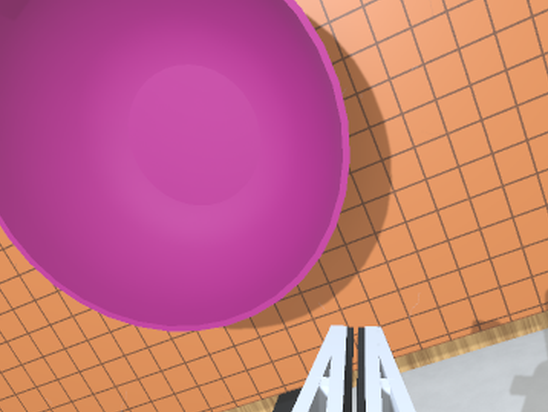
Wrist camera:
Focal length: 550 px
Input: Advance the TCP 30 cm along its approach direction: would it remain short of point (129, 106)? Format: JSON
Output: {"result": false}
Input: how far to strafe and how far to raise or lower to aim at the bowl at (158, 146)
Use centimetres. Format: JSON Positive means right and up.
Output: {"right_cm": -10.8, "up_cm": 0.3}
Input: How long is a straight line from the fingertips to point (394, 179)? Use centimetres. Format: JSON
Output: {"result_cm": 17.3}
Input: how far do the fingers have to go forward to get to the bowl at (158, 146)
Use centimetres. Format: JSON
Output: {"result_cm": 17.9}
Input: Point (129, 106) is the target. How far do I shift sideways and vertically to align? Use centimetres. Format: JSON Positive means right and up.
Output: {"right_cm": -12.2, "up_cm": 2.3}
